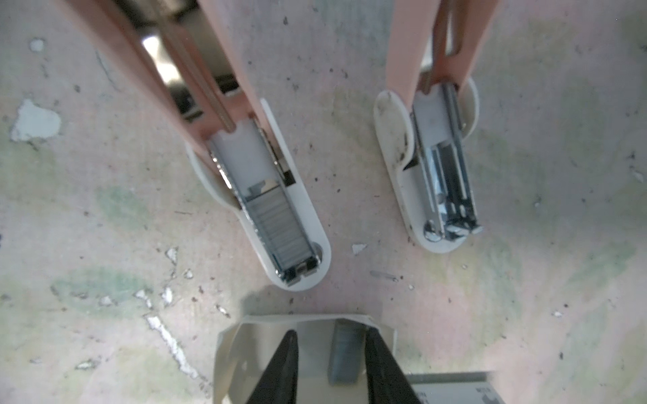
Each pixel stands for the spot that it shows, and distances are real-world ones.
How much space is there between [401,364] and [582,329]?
0.10 meters

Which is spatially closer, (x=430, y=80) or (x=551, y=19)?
(x=430, y=80)

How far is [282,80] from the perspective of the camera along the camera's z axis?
0.09 m

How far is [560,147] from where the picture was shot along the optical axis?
110 millimetres

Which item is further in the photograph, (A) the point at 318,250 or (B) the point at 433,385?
(B) the point at 433,385

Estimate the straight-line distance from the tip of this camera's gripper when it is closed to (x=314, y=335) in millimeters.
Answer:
6

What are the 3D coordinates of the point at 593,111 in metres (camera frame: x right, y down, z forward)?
(0.128, -0.046, 0.110)

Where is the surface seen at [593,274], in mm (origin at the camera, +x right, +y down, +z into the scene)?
(140, 31, 120)

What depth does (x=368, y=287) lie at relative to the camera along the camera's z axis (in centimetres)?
10.4

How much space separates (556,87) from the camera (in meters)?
0.11

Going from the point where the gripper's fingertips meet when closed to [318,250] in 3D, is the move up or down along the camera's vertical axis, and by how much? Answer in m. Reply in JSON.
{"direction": "up", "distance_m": 0.035}

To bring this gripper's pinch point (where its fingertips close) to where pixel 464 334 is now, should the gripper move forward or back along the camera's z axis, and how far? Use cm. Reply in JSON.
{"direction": "forward", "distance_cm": 1.9}

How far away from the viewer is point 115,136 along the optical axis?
3.37 inches

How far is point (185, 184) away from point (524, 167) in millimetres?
151

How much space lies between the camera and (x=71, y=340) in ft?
0.30

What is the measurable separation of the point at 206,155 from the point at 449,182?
8.6 centimetres

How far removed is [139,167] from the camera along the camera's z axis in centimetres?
8.8

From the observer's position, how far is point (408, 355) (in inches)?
4.34

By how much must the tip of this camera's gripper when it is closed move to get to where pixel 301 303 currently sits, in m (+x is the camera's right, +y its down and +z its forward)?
(-0.011, -0.012, 0.007)

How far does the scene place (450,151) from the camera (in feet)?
0.28

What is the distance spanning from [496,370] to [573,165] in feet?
0.34

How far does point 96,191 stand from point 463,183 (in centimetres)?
14.0

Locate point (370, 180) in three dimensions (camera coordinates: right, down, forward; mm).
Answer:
(18, -12, 100)

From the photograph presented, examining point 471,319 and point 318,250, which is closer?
point 318,250

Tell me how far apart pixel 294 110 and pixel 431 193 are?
2.47 inches
